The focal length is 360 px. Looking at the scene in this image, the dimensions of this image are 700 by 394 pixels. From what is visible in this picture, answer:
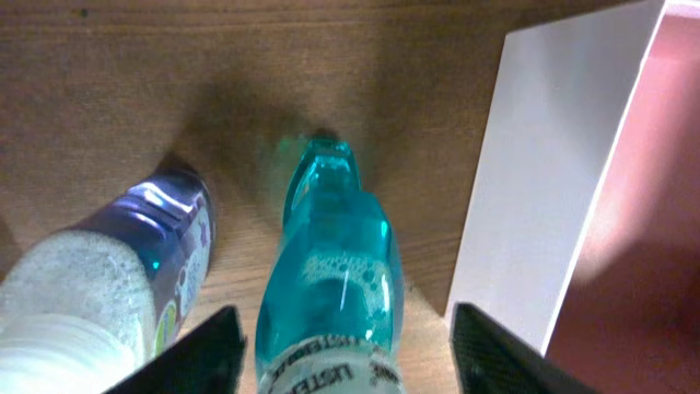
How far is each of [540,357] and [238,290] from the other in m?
0.201

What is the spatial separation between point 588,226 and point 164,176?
27.1cm

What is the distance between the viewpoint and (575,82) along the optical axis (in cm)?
13.8

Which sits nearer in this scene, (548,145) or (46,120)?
(548,145)

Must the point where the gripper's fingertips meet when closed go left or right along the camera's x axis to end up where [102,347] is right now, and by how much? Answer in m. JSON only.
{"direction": "left", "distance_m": 0.075}

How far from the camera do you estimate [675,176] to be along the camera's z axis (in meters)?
0.235

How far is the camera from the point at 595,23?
0.431 ft

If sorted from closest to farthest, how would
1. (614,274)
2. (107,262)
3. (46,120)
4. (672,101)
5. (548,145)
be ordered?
1. (107,262)
2. (548,145)
3. (46,120)
4. (672,101)
5. (614,274)

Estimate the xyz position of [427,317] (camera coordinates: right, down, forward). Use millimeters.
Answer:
(53, 85, 252)

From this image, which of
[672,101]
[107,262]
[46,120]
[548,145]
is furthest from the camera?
[672,101]

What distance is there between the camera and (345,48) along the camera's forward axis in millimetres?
193

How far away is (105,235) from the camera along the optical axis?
11.8 centimetres

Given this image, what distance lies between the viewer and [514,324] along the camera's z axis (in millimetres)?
176

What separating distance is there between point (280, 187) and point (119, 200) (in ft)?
0.275

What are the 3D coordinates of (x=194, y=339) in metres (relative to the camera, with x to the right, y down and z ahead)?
(-0.032, 0.029, 0.072)

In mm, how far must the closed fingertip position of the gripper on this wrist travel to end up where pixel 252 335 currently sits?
173

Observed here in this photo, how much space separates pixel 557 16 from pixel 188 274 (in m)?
0.238

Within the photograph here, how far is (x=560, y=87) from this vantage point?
0.478 ft

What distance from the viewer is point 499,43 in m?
0.200

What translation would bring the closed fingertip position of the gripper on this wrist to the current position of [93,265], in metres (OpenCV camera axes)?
(-0.082, -0.012, 0.017)

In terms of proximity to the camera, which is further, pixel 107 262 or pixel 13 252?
pixel 13 252

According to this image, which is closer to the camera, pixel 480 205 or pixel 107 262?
pixel 107 262

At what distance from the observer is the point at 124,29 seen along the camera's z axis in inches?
7.11

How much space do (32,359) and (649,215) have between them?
12.95 inches

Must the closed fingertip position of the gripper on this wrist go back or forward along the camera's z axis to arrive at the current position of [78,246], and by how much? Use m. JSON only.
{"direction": "forward", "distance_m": 0.017}

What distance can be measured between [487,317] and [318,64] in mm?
159

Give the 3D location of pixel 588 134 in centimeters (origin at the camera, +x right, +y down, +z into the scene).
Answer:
(8.7, -2.4, 12.9)
